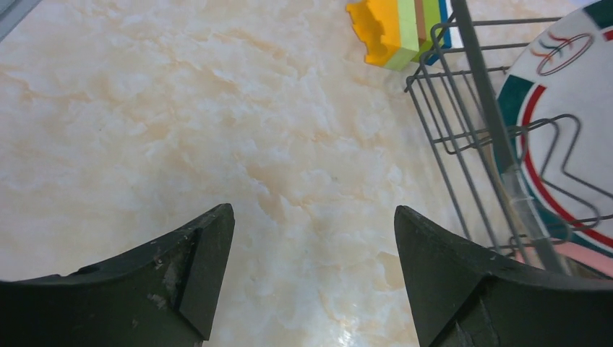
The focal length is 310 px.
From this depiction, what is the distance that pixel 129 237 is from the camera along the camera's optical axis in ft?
0.65

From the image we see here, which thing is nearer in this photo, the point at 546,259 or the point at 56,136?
the point at 546,259

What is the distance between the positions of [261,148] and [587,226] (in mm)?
263

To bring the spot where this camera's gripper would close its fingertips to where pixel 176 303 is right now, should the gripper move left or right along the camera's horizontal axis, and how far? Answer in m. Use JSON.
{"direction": "left", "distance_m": 0.039}

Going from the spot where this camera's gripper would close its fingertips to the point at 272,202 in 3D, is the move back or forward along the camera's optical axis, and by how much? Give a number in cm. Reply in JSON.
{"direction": "forward", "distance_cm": 8.3}

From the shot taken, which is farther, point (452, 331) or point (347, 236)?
point (347, 236)

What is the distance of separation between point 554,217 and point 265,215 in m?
0.24

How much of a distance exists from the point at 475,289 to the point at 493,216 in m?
0.26

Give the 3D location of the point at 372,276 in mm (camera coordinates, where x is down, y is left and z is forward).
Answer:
(80, -47, 240)

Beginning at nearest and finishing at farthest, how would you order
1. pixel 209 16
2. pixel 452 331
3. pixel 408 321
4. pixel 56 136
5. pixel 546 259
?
pixel 452 331
pixel 546 259
pixel 56 136
pixel 408 321
pixel 209 16

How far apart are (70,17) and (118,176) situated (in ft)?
0.42

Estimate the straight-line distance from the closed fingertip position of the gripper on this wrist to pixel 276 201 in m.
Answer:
0.09

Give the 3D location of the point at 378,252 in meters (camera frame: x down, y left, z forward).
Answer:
(0.063, -0.053, 0.247)

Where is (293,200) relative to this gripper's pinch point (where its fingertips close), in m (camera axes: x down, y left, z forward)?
(0.001, 0.014, 0.089)

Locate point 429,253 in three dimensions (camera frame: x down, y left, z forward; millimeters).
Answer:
(27, -39, 105)

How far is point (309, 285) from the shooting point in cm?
22.4

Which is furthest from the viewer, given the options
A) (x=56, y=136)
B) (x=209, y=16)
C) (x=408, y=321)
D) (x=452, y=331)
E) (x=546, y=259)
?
(x=209, y=16)

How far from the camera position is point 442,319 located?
0.306 feet

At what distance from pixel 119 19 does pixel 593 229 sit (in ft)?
1.31

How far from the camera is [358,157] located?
26.6cm

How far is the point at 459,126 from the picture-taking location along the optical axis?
1.021 feet

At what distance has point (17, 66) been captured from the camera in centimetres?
20.6

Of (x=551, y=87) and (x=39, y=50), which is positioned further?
(x=551, y=87)

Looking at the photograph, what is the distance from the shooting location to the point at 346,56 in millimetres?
293

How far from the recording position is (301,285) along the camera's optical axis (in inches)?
8.76

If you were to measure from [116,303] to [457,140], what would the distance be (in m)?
0.31

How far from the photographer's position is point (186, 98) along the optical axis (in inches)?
9.24
